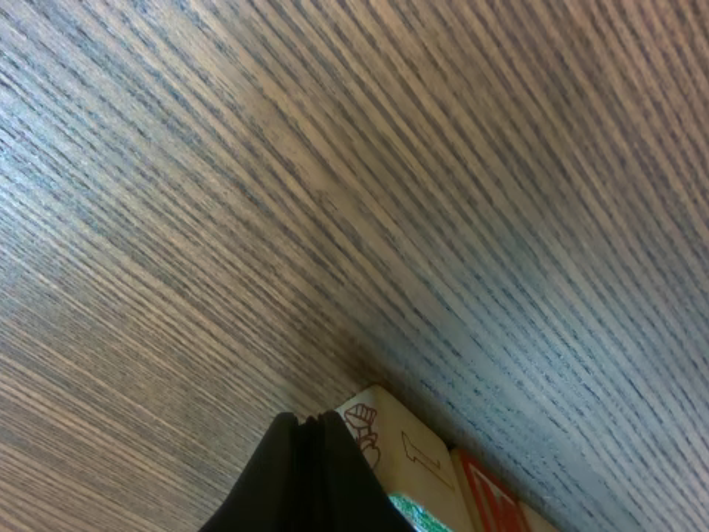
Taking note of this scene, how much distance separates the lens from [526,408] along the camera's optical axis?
4.90 inches

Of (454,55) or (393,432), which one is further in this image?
(393,432)

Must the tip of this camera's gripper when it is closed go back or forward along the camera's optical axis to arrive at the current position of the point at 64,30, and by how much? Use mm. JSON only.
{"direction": "back", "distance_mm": 17}

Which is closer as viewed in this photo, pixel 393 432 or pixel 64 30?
pixel 64 30

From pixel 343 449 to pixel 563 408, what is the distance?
7.4 centimetres

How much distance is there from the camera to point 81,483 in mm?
127

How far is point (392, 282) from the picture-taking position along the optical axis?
105mm

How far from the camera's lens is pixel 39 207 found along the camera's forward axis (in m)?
0.09

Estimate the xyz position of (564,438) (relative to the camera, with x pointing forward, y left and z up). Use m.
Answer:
(0.130, -0.055, -0.045)

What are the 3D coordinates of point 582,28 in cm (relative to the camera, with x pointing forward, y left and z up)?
(8.5, -3.9, 4.0)

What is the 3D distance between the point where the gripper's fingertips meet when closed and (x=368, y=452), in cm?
1.6

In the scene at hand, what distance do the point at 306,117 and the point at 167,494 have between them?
0.11m

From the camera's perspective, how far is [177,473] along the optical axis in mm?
127

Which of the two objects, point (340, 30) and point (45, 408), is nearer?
point (340, 30)

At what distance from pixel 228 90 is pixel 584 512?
0.490ft

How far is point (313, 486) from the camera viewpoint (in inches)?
3.05

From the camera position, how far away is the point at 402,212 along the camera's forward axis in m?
0.10

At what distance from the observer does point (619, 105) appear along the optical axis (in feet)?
0.30

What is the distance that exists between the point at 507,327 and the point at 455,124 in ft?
0.16

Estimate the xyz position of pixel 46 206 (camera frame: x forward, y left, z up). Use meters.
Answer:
(0.091, 0.062, 0.012)

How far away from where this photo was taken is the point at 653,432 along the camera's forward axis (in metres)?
0.13

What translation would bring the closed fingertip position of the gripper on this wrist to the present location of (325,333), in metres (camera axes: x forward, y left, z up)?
(0.015, -0.003, 0.019)

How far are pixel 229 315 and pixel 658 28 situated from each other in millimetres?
97

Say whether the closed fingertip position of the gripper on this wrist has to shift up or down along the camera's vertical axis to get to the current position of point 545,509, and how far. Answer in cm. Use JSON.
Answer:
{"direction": "down", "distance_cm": 3.6}

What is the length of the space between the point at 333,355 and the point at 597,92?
0.07 metres
